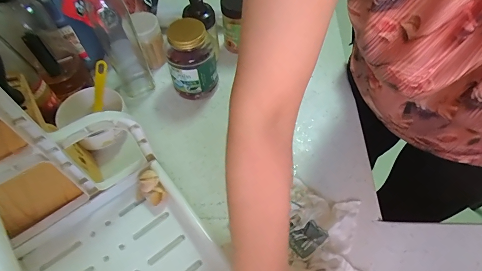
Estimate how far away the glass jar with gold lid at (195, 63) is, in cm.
53.3
